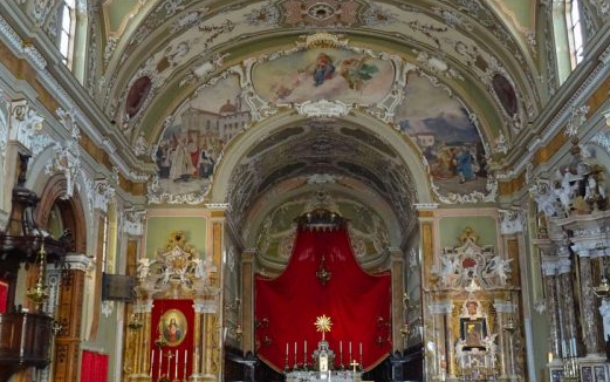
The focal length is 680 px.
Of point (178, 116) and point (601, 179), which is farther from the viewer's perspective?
point (178, 116)

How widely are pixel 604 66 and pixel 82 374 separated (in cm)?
1239

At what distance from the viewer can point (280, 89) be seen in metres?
21.3

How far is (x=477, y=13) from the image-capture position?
16.8 m

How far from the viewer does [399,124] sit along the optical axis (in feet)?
69.2

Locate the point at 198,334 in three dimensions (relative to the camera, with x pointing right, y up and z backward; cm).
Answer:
(-302, -407, -1927)

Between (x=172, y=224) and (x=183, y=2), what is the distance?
6.74 meters

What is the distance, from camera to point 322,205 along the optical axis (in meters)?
29.7

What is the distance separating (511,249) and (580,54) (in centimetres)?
687

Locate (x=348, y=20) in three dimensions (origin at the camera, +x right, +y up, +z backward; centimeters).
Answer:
(121, 474, -1916)

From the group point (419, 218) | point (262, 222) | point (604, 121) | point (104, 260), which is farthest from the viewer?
point (262, 222)

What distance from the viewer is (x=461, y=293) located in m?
19.5

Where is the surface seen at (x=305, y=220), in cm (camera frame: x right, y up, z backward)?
(0, -129, -2932)

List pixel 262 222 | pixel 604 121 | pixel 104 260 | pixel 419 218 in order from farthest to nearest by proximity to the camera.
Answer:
1. pixel 262 222
2. pixel 419 218
3. pixel 104 260
4. pixel 604 121

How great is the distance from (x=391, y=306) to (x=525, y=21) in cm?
1400

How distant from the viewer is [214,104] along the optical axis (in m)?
21.0

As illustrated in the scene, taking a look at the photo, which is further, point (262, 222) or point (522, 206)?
point (262, 222)

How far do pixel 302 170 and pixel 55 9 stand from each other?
48.9 ft

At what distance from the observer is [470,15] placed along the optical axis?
17071mm

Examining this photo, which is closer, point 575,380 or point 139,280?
point 575,380

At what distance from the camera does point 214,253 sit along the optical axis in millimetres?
20387

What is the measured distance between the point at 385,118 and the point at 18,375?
43.1 ft

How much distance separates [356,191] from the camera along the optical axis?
28623 mm
